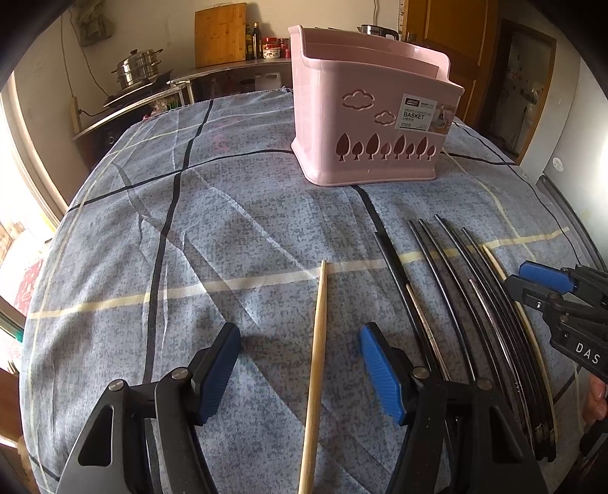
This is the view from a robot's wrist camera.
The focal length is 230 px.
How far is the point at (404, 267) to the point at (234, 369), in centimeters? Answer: ~12.1 centimeters
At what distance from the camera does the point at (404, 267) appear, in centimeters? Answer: ~14.5 centimeters
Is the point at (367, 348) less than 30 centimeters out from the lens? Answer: Yes
